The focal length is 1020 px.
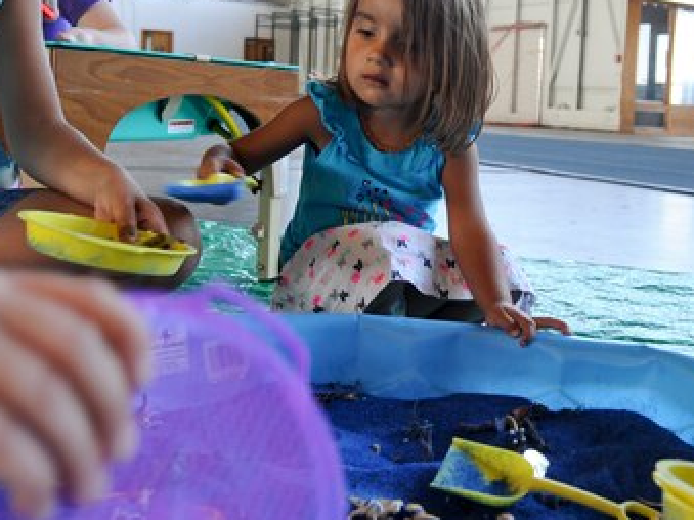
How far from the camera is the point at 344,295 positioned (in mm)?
1536

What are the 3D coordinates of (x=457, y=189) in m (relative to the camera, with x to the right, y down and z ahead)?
(0.18, -0.11, 1.59)

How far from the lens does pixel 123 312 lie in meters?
0.34

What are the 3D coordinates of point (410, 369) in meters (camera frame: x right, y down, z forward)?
(0.08, 0.14, 1.30)

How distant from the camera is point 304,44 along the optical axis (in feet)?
43.9

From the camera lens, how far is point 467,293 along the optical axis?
1650 mm

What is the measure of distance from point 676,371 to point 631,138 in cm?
766

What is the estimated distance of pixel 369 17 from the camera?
5.14 ft

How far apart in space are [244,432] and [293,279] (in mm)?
902

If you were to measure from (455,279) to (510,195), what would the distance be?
7.30 feet

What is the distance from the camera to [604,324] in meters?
1.77

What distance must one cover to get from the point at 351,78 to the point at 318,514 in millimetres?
1140

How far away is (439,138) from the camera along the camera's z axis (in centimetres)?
161

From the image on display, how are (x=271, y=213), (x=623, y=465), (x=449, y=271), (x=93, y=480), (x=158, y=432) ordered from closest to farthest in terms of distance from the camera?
(x=93, y=480) < (x=158, y=432) < (x=623, y=465) < (x=449, y=271) < (x=271, y=213)

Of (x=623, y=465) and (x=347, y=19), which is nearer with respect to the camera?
(x=623, y=465)

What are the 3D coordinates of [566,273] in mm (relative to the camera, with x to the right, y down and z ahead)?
(494, 30, 2258)

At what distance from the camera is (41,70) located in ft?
4.45

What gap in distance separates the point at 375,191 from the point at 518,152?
4788 mm

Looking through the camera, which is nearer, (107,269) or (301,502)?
(301,502)

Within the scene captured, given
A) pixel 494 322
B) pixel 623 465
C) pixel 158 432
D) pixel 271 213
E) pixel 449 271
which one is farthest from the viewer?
pixel 271 213

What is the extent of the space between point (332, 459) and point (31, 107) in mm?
954

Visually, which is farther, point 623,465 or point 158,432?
point 623,465

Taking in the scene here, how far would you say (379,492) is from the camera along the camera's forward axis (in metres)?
0.95
